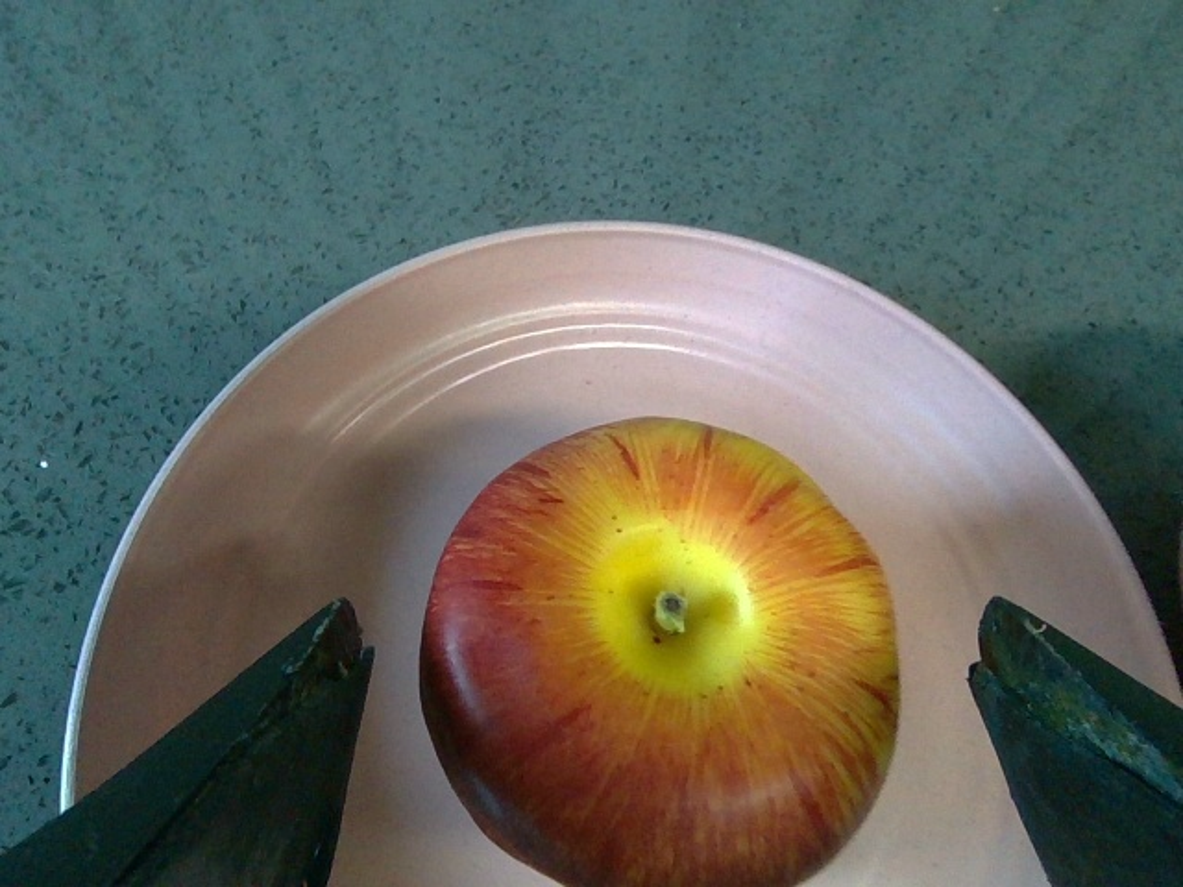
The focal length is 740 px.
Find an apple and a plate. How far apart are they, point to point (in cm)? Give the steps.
Apple: at (658, 666), depth ≈ 8.8 cm
Plate: at (322, 481), depth ≈ 15.4 cm
Gap in the image plane ≈ 6.7 cm
Depth gap = 15.4 − 8.8 = 6.6 cm
Straight-line distance = √(gap in the image plane² + depth gap²) = √(6.7² + 6.6²) = 9.4 cm
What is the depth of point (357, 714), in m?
0.094
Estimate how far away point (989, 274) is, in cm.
21.9
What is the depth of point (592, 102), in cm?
23.8
